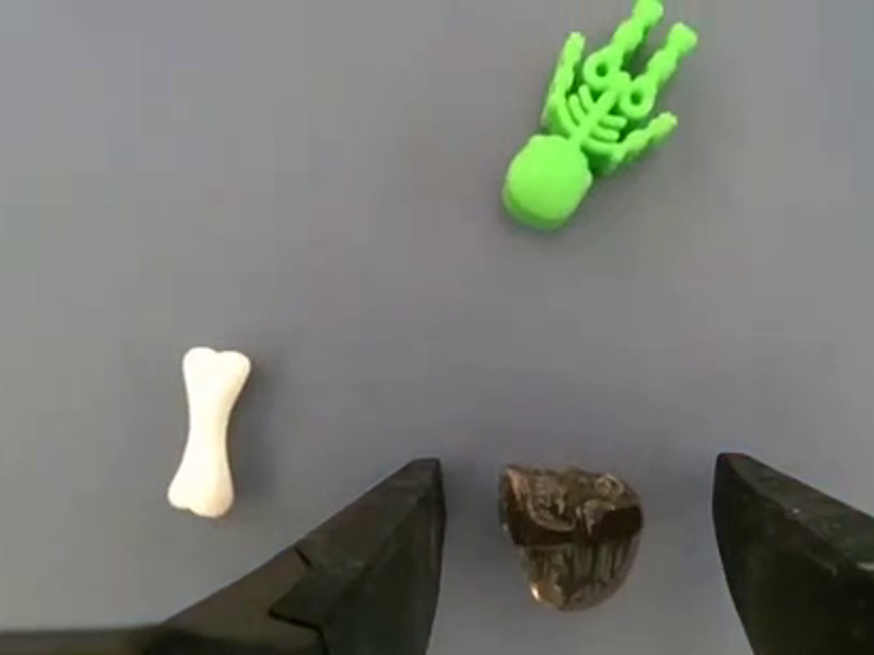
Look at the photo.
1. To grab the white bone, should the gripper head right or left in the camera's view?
left
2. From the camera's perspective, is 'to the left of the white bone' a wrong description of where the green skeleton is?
yes
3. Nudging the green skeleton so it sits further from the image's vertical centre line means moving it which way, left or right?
right
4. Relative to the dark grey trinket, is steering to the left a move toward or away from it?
away from
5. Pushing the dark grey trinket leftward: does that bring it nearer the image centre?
yes
